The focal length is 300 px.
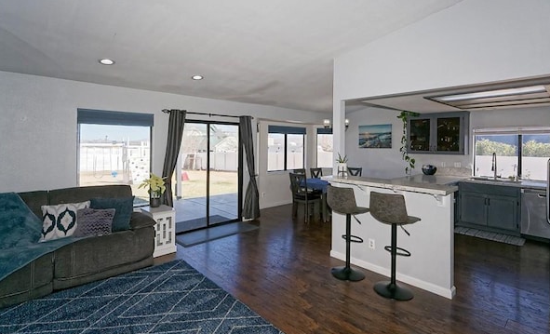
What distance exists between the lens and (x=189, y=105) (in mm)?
5576

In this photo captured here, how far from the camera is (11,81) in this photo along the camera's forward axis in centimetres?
392

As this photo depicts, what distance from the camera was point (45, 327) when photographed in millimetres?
2620

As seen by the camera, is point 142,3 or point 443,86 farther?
point 443,86

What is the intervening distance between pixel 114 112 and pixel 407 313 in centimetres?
479

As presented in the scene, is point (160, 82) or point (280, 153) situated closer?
point (160, 82)

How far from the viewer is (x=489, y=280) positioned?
11.2ft

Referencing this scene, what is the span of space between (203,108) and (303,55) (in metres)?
2.48

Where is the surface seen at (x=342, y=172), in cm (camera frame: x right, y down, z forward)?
(96, 8, 428)

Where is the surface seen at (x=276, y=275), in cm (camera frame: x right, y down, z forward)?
(3, 132, 362)

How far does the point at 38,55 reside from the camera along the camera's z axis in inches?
135

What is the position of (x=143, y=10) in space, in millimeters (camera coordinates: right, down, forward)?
(-1159, -1383, 2700)

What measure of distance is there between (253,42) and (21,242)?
3442 mm

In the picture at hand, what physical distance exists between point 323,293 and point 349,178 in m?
1.60

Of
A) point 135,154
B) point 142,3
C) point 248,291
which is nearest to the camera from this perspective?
point 142,3

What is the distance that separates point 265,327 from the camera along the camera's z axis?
2.58 metres

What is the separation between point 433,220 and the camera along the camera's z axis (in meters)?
3.26

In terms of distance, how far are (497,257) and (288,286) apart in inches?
121

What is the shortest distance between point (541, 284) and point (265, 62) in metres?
4.28

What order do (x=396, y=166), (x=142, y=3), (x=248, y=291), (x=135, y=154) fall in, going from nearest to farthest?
(x=142, y=3) < (x=248, y=291) < (x=135, y=154) < (x=396, y=166)

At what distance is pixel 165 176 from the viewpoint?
5215 mm

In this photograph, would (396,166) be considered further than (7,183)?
Yes

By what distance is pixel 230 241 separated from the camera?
4.94m
